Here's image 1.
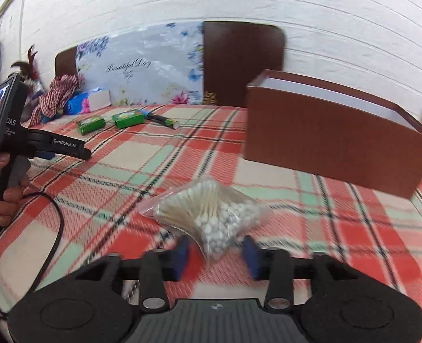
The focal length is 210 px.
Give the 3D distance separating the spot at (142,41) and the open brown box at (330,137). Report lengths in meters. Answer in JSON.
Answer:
{"value_m": 0.571}
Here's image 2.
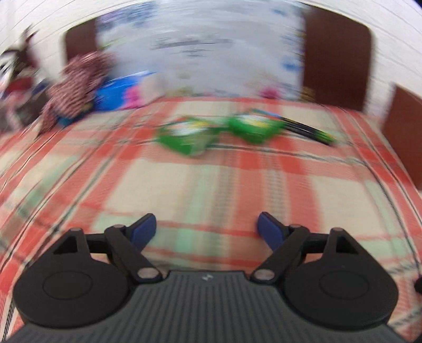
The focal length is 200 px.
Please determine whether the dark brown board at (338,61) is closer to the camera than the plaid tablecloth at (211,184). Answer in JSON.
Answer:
{"value": false}
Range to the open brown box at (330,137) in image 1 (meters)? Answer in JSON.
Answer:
{"value_m": 0.237}
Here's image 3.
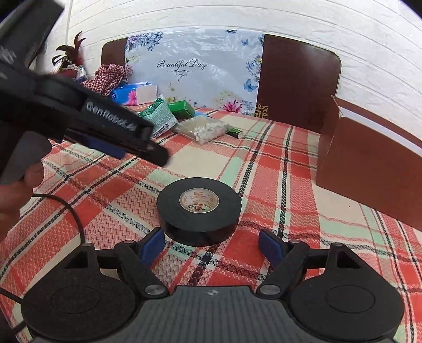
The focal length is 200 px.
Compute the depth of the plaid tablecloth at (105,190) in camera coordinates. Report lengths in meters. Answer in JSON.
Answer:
{"value_m": 0.197}
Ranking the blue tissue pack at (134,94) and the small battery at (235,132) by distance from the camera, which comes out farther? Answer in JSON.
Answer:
{"value": "blue tissue pack"}
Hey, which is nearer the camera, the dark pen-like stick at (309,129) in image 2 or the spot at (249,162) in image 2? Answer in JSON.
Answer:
{"value": "spot at (249,162) in image 2"}
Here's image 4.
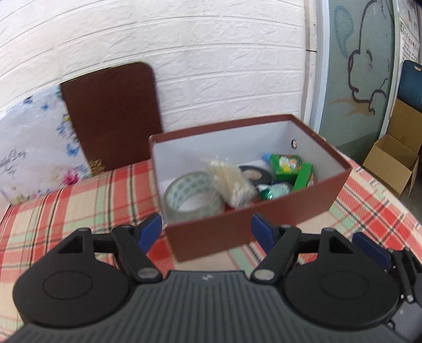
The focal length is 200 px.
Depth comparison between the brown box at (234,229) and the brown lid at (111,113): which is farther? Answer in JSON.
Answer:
{"value": "brown lid"}
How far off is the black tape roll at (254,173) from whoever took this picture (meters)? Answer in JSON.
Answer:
{"value_m": 0.361}
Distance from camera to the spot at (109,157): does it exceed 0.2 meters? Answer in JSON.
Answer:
{"value": true}
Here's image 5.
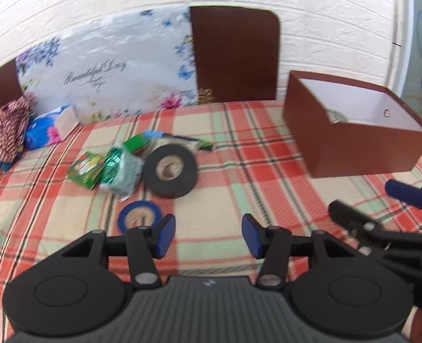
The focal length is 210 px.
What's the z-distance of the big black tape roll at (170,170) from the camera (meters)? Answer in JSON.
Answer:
{"value_m": 0.283}
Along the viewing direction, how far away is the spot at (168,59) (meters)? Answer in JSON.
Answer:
{"value_m": 0.421}
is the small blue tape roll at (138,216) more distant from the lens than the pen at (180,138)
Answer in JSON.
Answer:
{"value": false}
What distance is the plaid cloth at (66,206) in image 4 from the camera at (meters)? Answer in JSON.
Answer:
{"value_m": 0.359}
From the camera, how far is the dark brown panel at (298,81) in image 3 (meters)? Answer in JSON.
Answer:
{"value_m": 0.426}
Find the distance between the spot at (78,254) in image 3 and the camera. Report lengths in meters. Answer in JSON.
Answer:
{"value_m": 0.070}
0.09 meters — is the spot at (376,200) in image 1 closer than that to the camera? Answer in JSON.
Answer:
{"value": false}
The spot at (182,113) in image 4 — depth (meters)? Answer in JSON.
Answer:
{"value_m": 0.485}
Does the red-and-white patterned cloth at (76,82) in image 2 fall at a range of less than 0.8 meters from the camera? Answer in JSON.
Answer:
{"value": true}
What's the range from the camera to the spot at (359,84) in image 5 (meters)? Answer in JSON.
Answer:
{"value_m": 0.355}
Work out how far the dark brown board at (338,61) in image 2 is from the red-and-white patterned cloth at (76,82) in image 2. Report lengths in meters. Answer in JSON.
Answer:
{"value_m": 0.578}
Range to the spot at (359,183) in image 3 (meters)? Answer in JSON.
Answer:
{"value_m": 0.211}
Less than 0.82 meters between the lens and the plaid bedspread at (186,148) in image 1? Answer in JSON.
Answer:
{"value": true}
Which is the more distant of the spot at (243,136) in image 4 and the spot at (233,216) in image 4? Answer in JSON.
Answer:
{"value": "spot at (243,136) in image 4"}
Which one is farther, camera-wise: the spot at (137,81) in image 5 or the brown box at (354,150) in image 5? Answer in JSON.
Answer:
{"value": "spot at (137,81) in image 5"}
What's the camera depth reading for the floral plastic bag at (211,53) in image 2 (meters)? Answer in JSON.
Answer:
{"value_m": 0.379}
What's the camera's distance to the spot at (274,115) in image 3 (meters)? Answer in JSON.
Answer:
{"value_m": 0.496}
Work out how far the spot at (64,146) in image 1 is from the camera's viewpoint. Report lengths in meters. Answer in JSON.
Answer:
{"value_m": 0.232}
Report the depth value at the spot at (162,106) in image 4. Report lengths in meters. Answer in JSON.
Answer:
{"value_m": 0.455}
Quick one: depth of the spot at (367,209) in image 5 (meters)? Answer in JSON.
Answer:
{"value_m": 0.244}
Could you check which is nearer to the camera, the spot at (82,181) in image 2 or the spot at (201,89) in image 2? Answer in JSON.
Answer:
{"value": "spot at (82,181) in image 2"}
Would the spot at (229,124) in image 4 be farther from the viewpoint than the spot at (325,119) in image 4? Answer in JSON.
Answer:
{"value": false}
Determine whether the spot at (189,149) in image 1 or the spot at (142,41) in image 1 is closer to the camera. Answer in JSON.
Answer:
{"value": "spot at (189,149) in image 1"}
